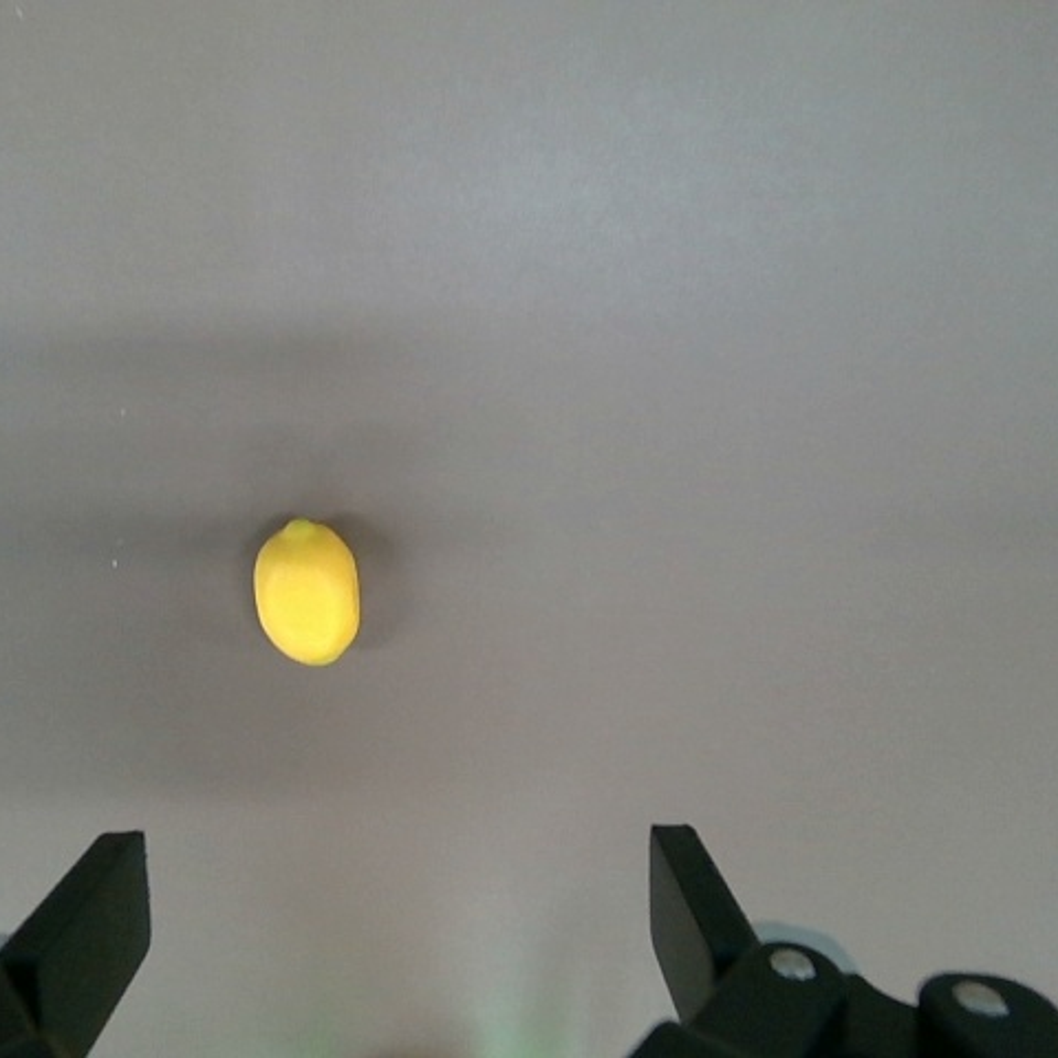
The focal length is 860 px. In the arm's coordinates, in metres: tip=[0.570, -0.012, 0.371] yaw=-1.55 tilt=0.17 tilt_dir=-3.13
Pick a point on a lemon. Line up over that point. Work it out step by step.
Lemon: at (305, 571)
Going straight down, the gripper lands at: (431, 457)
Gap right in the image ≈ -0.072 m
Gap up in the image ≈ -0.056 m
Image right, in the arm's axes = (cos(yaw), sin(yaw)) = (cos(-1.55), sin(-1.55)) = (0.021, -1.000)
Image up, in the arm's axes = (-sin(yaw), cos(yaw)) = (1.000, 0.021)
Move = gap right × image right + gap up × image up = -0.072 × (0.021, -1.000) + (-0.056) × (1.000, 0.021) = (-0.058, 0.071) m
New position = tip + move = (0.570, -0.012) + (-0.058, 0.071) = (0.512, 0.059) m
Length of the move = √((-0.058)² + 0.071²) = 0.092 m
Lined up before the move (within 0.02 m)? 0.092 ≥ 0.02, so no
